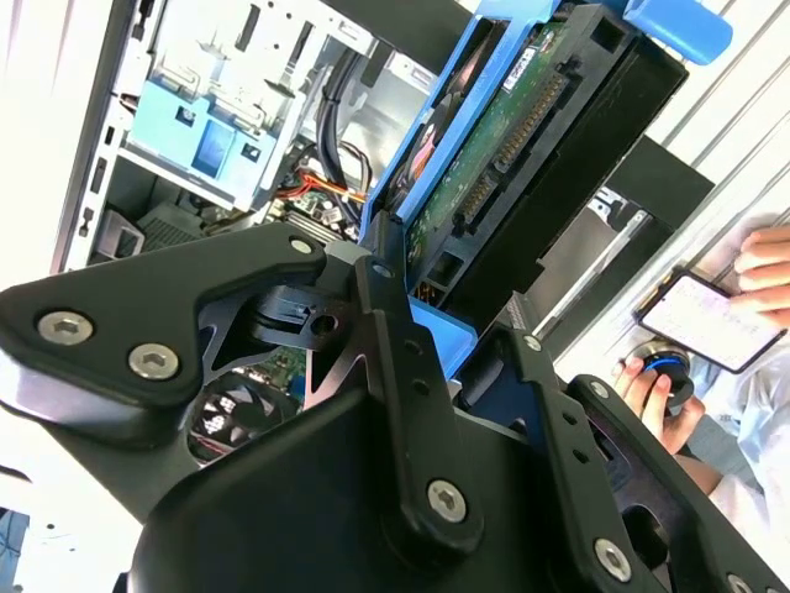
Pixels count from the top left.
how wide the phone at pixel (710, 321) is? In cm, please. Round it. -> 8 cm
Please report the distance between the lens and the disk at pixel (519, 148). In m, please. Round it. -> 0.13 m
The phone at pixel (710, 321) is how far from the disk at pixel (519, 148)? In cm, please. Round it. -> 55 cm
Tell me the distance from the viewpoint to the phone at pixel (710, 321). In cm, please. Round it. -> 56 cm
